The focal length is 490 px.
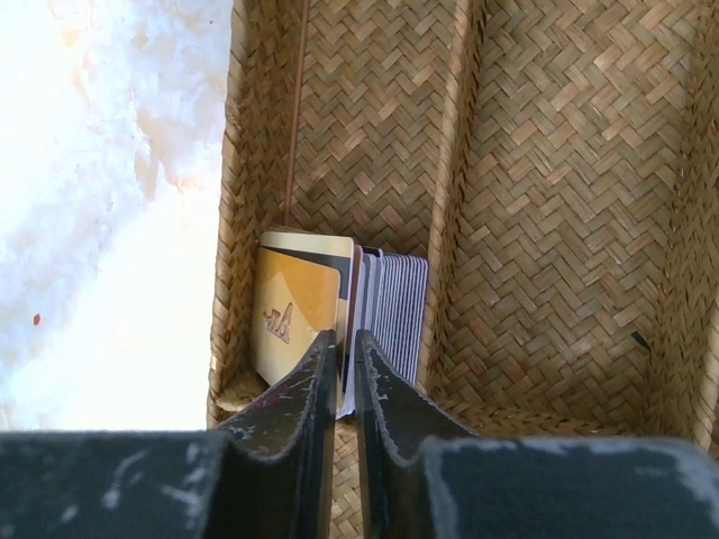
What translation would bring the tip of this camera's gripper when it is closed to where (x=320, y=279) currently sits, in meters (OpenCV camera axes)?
(-0.009, -0.018, 0.014)

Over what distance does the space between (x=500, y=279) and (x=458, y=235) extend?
0.086 ft

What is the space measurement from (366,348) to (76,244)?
0.228m

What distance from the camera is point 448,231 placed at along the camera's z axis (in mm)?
180

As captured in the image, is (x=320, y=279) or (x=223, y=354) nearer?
(x=320, y=279)

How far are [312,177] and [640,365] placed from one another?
0.165 meters

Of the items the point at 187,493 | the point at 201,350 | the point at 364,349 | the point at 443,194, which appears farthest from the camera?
the point at 201,350

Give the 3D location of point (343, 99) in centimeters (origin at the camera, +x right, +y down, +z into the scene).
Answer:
(-0.8, -8.0, 23.0)

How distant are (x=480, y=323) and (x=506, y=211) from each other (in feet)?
0.165

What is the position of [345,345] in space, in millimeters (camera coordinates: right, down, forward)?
(-4, 23, 150)

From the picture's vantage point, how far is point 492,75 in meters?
0.210

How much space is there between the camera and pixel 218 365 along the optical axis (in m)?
0.191

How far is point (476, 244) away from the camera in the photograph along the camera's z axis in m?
0.214

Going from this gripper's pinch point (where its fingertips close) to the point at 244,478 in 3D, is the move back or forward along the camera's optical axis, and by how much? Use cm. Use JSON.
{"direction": "back", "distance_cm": 11.4}

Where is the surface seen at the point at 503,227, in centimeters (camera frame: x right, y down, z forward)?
(6.2, -1.8, 21.0)

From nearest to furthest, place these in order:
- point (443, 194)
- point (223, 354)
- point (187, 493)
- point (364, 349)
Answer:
point (187, 493), point (364, 349), point (443, 194), point (223, 354)

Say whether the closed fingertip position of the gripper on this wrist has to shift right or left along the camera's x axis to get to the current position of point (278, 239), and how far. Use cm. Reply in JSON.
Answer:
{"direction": "left", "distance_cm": 2.8}

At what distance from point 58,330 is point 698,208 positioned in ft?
1.053

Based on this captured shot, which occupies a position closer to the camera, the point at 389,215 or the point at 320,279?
the point at 320,279

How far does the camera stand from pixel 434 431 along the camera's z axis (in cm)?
7.6

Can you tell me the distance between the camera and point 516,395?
210 millimetres

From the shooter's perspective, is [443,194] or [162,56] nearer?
[443,194]

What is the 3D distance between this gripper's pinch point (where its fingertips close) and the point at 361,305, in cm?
1.1

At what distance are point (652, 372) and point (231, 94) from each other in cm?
19.5

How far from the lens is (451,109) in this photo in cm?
16.0

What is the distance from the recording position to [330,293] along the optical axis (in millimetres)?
157

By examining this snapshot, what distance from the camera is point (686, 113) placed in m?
0.184
